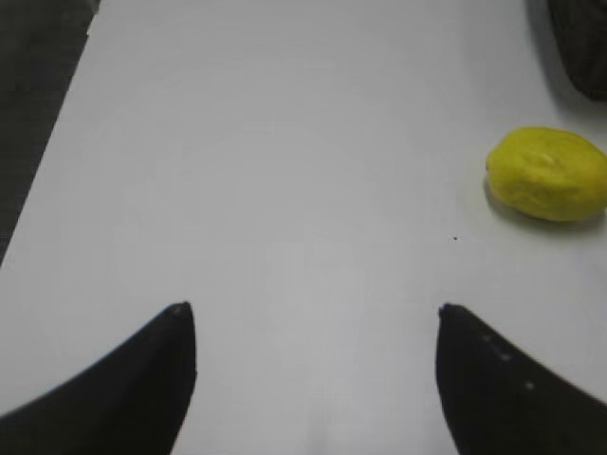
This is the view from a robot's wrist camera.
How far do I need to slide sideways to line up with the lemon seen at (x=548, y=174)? 0.154 m right.
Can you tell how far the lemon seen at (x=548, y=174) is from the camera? 0.304 m.
